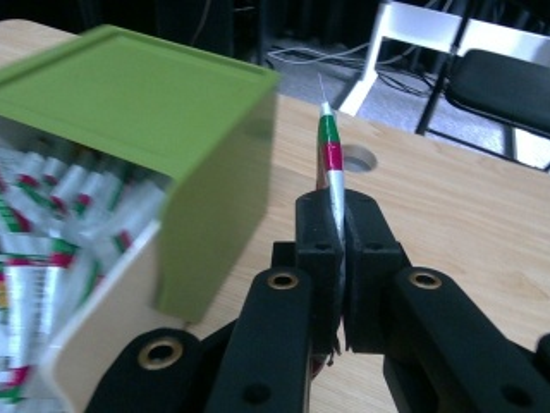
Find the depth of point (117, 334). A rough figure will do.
Point (117, 334) sits 0.16 m from the camera.
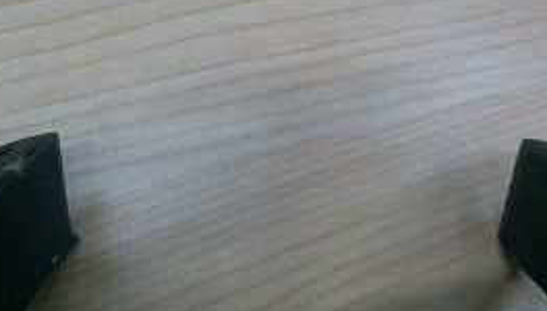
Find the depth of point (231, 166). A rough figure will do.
Point (231, 166) sits 0.10 m from the camera.
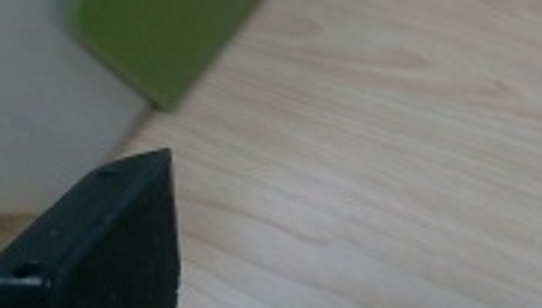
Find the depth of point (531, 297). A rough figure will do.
Point (531, 297) sits 0.19 m from the camera.
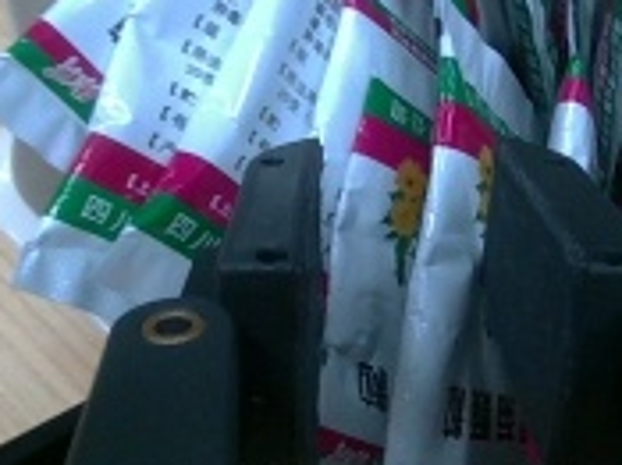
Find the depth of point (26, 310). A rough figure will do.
Point (26, 310) sits 0.18 m from the camera.
